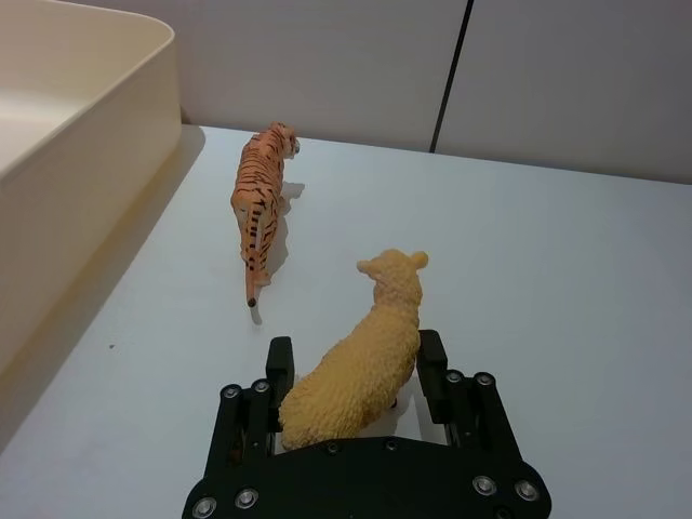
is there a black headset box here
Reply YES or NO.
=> NO
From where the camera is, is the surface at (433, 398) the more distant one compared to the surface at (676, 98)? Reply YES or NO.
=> NO
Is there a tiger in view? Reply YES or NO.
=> YES
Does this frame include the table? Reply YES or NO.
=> YES
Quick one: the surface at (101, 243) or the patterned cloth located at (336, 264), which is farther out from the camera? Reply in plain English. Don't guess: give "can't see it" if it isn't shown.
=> can't see it
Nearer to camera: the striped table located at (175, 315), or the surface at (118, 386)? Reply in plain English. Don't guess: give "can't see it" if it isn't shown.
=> can't see it
